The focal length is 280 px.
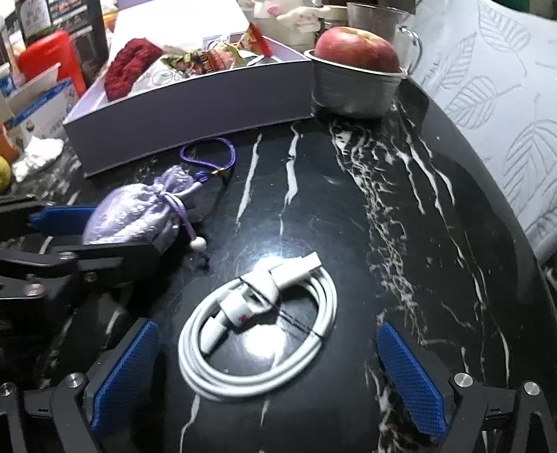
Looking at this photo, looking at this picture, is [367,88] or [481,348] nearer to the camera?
[481,348]

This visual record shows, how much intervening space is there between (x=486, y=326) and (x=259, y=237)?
138 millimetres

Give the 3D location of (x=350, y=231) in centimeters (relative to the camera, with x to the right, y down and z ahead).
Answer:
(4.1, 0.2, 15.7)

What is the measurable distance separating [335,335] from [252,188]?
4.32 inches

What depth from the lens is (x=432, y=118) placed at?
0.26m

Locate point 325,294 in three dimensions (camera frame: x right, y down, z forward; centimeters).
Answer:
(2.1, 3.0, 12.1)

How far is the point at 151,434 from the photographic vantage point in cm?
8.5

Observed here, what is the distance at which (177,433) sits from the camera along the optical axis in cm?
8.7

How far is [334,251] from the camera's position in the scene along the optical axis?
14.8cm

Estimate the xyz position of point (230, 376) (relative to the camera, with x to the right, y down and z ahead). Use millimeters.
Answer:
(-19, 59, 97)

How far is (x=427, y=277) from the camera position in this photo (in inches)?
5.27

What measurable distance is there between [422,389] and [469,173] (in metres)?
0.20

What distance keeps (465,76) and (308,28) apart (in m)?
0.27

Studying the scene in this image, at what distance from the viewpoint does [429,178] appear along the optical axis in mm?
190

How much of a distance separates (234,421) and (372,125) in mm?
254

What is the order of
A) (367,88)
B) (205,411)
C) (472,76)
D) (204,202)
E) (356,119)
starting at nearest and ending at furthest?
1. (205,411)
2. (204,202)
3. (367,88)
4. (356,119)
5. (472,76)

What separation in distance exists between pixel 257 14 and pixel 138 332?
45.6cm

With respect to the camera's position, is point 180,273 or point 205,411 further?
point 180,273

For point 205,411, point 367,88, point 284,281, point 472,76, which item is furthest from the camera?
point 472,76

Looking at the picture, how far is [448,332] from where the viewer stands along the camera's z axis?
0.368ft

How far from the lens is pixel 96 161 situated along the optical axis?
206mm

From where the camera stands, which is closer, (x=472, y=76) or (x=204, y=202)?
(x=204, y=202)

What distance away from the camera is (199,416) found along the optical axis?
0.305 feet
